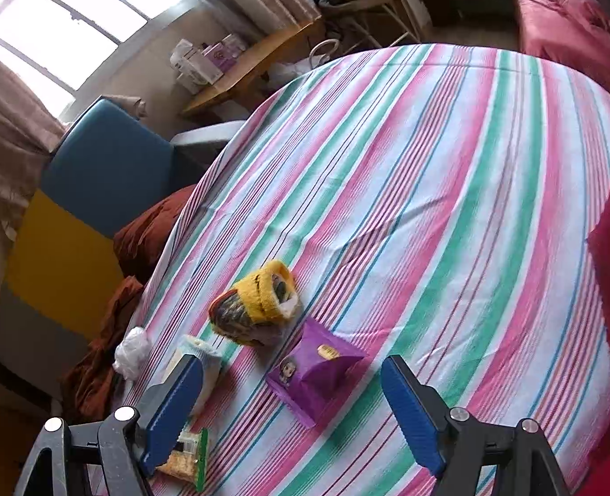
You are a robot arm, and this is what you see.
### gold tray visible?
no

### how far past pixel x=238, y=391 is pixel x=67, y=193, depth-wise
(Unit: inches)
16

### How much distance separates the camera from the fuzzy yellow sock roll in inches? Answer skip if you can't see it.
8

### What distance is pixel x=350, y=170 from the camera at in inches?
11

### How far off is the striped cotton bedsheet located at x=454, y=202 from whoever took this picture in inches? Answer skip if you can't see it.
8

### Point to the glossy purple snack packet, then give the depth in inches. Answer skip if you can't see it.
x=315, y=376, 6 inches

